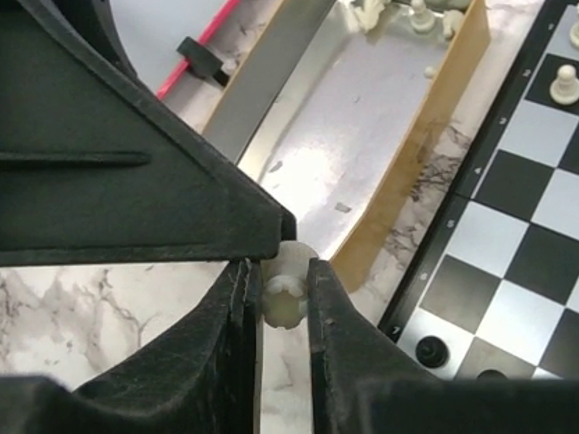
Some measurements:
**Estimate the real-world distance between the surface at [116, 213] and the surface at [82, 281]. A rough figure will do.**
30cm

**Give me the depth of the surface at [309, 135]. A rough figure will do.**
39cm

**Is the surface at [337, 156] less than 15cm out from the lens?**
no

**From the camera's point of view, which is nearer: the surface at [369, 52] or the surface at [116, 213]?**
the surface at [116, 213]

